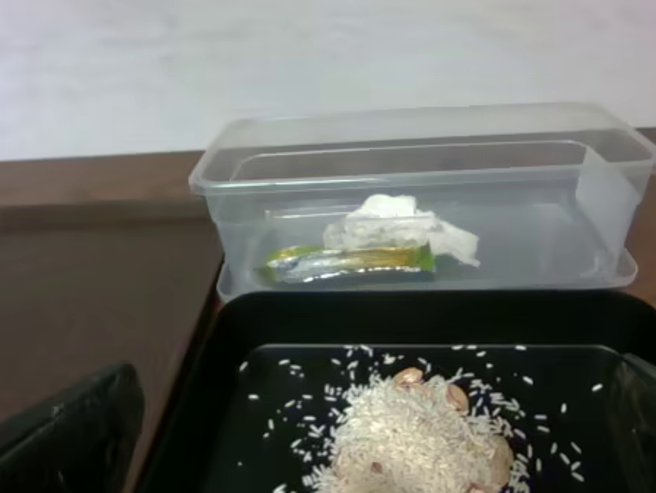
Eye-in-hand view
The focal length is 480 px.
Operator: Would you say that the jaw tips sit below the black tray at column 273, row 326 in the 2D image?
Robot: yes
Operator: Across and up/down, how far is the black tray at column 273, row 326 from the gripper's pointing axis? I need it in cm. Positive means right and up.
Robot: (-6.4, -12.5)
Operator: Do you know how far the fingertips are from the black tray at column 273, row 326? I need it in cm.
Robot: 23.9
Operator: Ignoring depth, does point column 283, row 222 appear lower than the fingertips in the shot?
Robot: no
